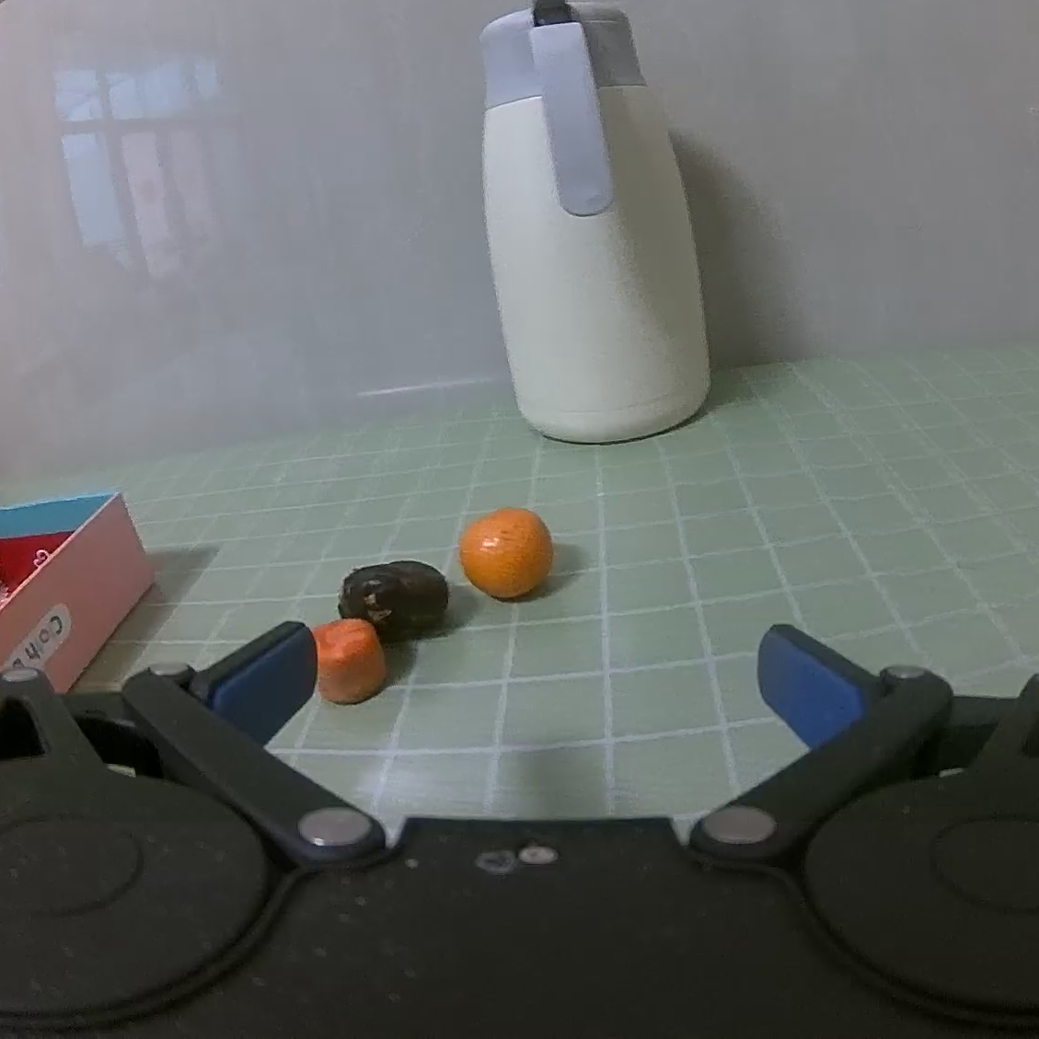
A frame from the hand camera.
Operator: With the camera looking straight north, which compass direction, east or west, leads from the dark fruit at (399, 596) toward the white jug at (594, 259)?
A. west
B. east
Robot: B
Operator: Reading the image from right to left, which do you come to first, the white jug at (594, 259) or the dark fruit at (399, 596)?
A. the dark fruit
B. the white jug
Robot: B
